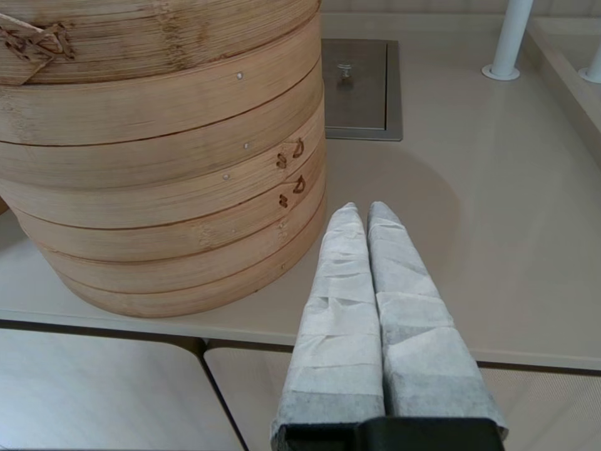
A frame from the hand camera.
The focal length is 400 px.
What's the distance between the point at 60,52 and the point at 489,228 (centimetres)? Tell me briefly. It comes to 30.2 centimeters.
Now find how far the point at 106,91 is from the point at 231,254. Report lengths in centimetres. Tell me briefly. I'd say 11.6 centimeters.
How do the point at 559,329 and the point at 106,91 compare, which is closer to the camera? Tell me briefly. The point at 106,91, it seems.
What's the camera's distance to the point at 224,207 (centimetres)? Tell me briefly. Close to 22.8 centimeters.
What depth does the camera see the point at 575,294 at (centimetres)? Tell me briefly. Close to 27.1 centimeters.
